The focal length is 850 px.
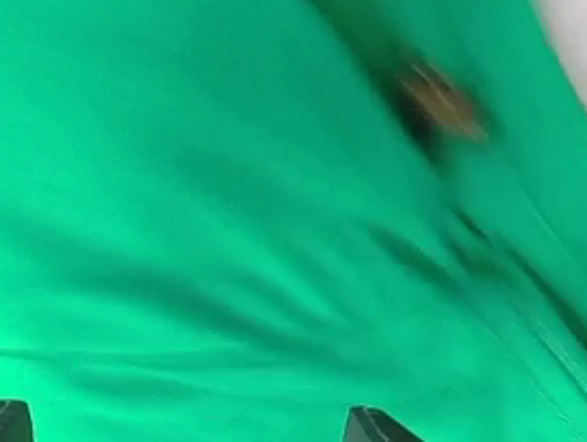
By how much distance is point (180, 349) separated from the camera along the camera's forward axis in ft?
0.697

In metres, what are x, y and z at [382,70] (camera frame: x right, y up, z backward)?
(0.016, 0.028, -0.168)

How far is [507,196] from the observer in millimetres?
172

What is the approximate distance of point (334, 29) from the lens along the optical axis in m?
0.167

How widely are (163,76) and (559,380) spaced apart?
0.106 metres

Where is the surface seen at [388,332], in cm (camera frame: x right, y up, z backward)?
(2.1, -2.6, -19.5)

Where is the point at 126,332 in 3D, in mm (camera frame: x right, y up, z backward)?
(-43, -29, -214)

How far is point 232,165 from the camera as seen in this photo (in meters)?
0.185

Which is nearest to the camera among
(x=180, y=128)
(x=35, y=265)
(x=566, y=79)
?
(x=566, y=79)

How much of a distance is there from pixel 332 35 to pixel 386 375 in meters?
0.080

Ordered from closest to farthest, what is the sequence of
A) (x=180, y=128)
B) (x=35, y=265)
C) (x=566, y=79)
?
(x=566, y=79), (x=180, y=128), (x=35, y=265)

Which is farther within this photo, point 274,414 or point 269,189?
point 274,414

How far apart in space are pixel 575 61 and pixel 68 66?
0.334 ft

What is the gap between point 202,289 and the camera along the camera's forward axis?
20.2cm

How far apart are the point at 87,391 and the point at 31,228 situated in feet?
0.166

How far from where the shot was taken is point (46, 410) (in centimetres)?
23.5

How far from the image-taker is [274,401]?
213 mm

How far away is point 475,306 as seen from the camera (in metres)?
0.186

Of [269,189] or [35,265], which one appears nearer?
[269,189]

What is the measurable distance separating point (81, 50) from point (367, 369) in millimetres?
97

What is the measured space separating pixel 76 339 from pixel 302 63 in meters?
0.098

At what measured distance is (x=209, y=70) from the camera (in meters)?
0.177

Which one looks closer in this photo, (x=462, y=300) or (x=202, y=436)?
(x=462, y=300)
